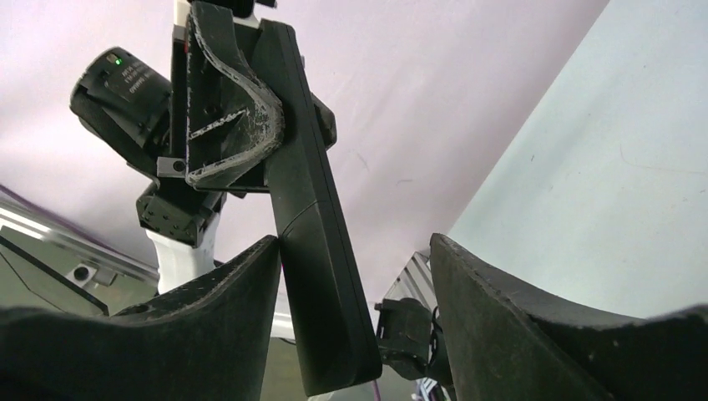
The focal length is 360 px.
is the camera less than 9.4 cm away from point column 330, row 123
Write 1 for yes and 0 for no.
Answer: 0
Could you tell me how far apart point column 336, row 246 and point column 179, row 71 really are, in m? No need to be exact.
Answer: 0.16 m
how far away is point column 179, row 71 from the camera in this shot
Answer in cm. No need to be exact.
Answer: 20 cm
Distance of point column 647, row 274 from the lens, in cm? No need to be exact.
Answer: 36 cm
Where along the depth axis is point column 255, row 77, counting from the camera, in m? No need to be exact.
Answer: 0.16 m
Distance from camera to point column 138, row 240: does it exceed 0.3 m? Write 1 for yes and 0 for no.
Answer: 1
